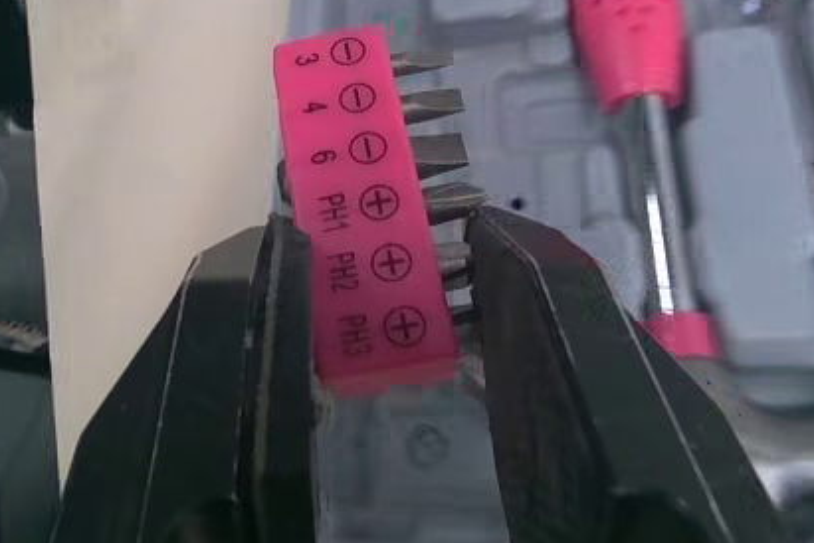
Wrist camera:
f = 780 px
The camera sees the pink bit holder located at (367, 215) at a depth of 10cm.
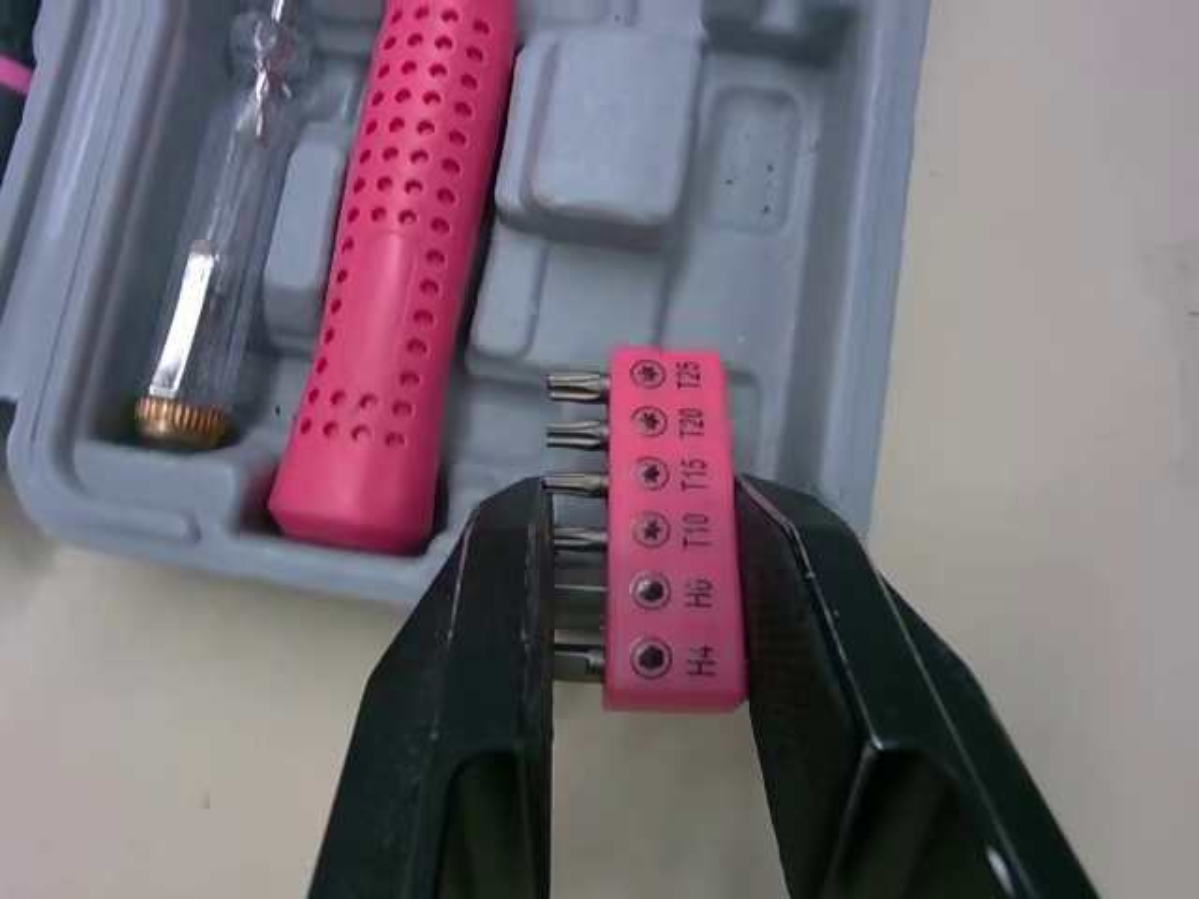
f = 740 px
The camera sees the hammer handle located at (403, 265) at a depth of 11cm.
